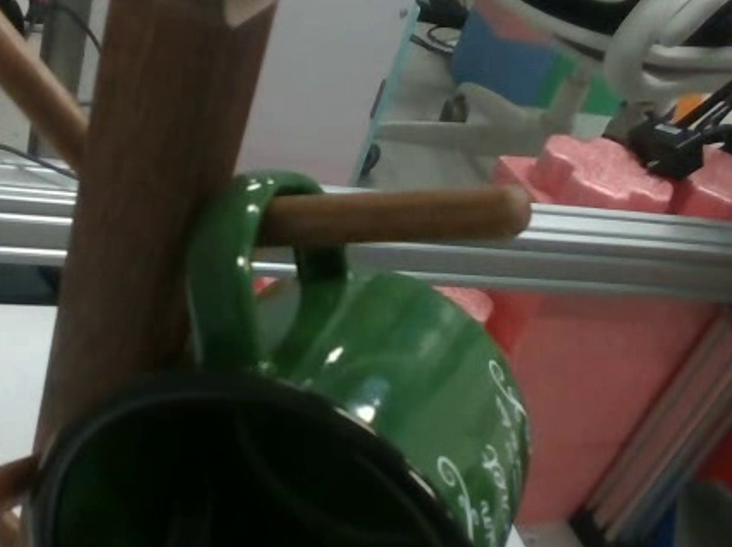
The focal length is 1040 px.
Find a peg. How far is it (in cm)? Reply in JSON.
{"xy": [402, 217], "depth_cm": 17.9}
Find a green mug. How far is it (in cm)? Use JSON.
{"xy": [402, 387], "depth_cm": 18.9}
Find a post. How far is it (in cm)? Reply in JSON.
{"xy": [143, 200], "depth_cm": 19.5}
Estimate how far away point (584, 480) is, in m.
1.352
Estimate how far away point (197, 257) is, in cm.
18.6
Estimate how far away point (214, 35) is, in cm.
17.3
